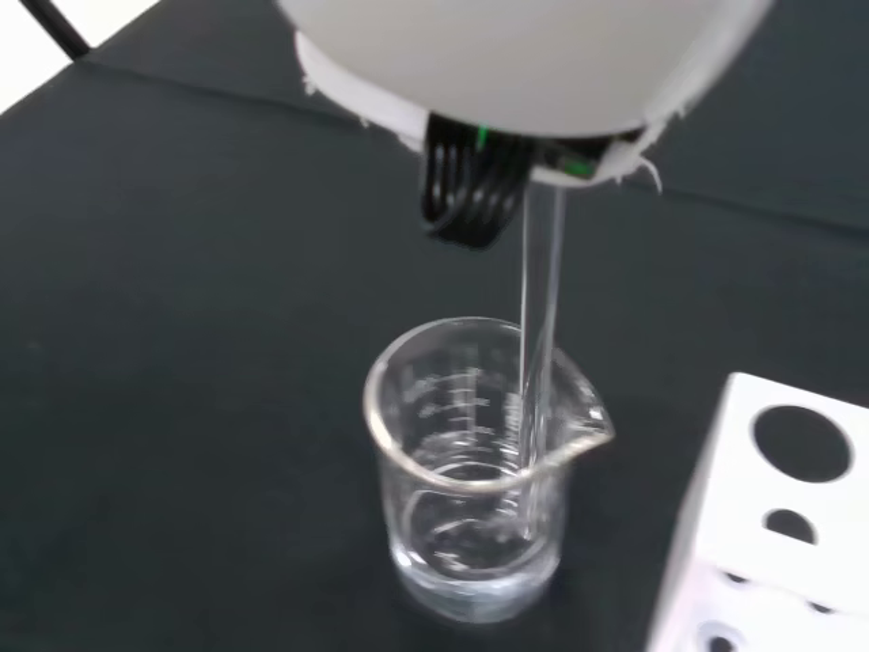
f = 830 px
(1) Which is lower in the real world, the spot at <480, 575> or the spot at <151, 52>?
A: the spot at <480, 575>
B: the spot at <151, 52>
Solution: B: the spot at <151, 52>
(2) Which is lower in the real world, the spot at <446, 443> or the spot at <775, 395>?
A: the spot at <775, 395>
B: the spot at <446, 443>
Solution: B: the spot at <446, 443>
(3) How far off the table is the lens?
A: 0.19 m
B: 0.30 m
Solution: B: 0.30 m
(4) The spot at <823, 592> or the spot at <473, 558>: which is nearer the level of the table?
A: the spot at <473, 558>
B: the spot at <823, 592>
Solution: A: the spot at <473, 558>
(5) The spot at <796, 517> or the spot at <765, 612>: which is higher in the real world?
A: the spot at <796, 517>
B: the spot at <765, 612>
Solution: A: the spot at <796, 517>
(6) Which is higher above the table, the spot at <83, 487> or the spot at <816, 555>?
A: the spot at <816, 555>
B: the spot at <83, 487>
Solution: A: the spot at <816, 555>
